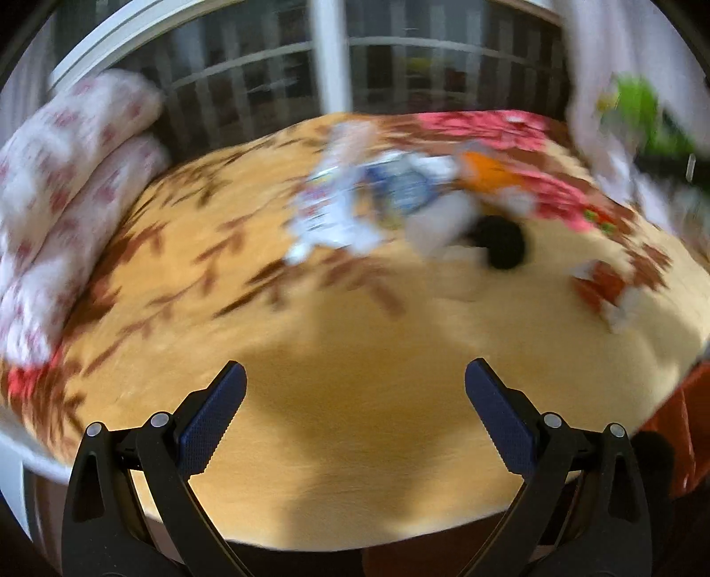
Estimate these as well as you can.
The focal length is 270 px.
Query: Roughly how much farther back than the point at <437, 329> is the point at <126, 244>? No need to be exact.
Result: Something like 120 millimeters.
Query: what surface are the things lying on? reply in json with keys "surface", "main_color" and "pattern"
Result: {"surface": "blanket", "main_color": "yellow-orange", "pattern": "flowers and leaves"}
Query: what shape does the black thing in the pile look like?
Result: round, like a disc
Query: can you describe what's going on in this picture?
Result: a two-fingered black gripper with bluish pads is held open over a yellow-orange floral blanket. a blurry cluster of small items, including a white plastic-looking packet, something orange and something black, sits toward the back, with a crumpled red and white item off to the right. folded white bedding with a pink pattern is on the left, and there's a dark window with bars behind it all.
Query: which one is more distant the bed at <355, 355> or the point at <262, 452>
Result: The bed at <355, 355> is deeper.
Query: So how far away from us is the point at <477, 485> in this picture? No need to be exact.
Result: 116 millimeters or so.
